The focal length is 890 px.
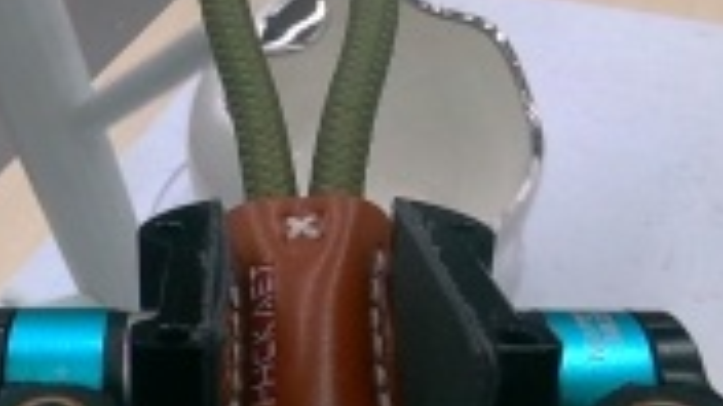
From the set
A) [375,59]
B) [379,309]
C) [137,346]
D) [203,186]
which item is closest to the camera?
[137,346]

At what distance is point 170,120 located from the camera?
480 millimetres

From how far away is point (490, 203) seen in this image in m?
0.35

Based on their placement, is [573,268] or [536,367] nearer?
[536,367]

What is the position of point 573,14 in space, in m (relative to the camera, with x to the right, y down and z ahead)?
(0.124, -0.113, 0.572)

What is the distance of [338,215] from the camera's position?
0.350ft

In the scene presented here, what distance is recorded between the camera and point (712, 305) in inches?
15.60

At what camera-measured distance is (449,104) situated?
1.208 feet

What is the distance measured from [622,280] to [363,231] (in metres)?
0.32

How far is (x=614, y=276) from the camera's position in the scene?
41.0cm

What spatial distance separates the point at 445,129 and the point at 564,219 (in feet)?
0.33

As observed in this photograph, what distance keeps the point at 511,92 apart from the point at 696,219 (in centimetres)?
13.1

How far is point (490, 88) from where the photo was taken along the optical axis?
36.4cm

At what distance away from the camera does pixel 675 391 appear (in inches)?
3.26

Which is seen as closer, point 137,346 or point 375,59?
point 137,346

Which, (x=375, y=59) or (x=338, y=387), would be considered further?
(x=375, y=59)

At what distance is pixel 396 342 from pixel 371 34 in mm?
50

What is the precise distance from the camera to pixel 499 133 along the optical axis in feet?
1.19

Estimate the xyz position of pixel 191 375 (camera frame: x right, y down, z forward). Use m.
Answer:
(-0.015, 0.016, 0.078)

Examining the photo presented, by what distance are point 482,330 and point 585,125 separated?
42.7 centimetres

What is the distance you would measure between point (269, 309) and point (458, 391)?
2.5 cm

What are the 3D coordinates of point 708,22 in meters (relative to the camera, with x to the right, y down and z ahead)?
(0.197, -0.103, 0.558)

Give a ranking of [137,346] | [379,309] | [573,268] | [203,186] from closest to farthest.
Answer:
1. [137,346]
2. [379,309]
3. [203,186]
4. [573,268]
